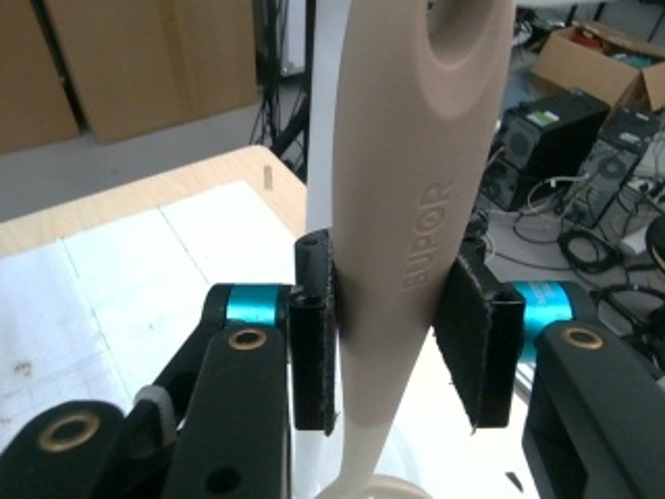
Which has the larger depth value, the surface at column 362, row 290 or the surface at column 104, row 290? The surface at column 104, row 290
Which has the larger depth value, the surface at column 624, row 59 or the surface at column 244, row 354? The surface at column 624, row 59
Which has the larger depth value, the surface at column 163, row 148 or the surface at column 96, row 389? The surface at column 163, row 148
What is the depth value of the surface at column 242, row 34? 190.5cm
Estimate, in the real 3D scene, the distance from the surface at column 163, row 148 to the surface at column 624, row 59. 223.4cm
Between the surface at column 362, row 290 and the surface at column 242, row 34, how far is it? 207.1cm
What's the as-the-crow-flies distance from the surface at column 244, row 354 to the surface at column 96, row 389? 46.2cm
